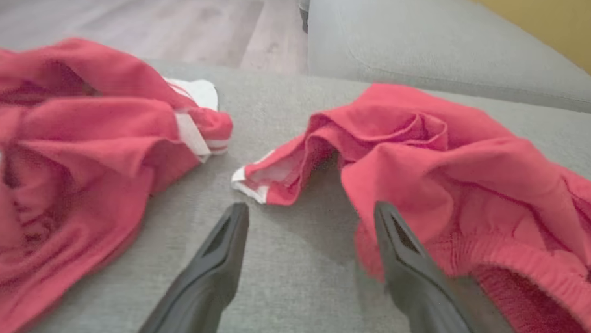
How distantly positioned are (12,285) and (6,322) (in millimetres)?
16

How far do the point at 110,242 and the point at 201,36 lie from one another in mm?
1546

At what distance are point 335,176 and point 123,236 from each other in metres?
0.132

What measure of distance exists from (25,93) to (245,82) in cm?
19.1

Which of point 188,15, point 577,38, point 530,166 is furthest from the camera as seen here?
point 188,15

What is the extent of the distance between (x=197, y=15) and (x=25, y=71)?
1.798 metres

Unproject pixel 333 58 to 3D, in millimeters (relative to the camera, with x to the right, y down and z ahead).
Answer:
(77, -217, 648)

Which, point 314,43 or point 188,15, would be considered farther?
point 188,15

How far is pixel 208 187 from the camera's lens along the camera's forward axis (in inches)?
7.94

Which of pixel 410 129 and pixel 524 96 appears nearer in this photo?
pixel 410 129

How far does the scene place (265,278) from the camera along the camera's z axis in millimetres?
157

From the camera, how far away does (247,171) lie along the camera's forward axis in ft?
0.643

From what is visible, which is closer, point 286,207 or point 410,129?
point 410,129

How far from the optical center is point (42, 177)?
143mm

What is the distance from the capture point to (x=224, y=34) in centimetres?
157.2

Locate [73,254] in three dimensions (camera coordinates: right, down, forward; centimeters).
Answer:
(-10.4, 4.1, 14.8)

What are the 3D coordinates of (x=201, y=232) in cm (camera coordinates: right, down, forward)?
(-5.2, 3.6, 17.5)

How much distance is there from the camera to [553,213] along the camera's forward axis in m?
0.129

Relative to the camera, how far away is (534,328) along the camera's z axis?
0.448 ft

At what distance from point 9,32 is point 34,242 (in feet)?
5.565

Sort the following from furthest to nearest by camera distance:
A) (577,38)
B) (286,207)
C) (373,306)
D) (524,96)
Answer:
(577,38) > (524,96) > (286,207) > (373,306)

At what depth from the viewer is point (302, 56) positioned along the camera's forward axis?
1463 millimetres

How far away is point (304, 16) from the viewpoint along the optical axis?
174.8 cm
